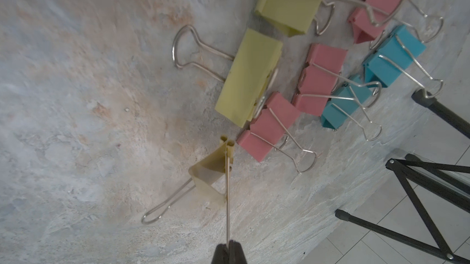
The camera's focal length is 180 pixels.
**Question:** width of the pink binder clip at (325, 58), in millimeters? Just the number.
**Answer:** 29

